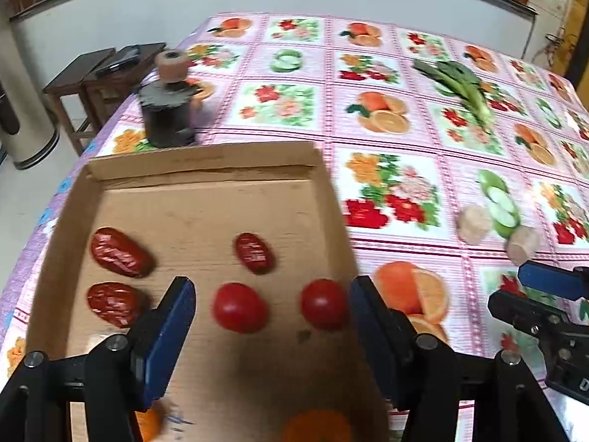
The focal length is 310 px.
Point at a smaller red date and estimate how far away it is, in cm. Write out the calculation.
Position in the image: (252, 250)
Opposite edges: (237, 236), (271, 270)
Span in the image = √((271 - 237)² + (270 - 236)²) = 48 px
Real span ≈ 3.2 cm
Distance from the camera = focal length × real span / span in the image = 310 × 3.2 / 48 = 20.7 cm
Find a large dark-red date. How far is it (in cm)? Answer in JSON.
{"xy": [112, 248], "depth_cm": 18.7}
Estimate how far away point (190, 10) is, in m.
1.140
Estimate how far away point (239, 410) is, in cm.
14.8
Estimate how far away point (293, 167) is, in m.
0.255
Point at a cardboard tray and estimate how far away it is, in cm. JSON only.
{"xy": [232, 393], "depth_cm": 15.4}
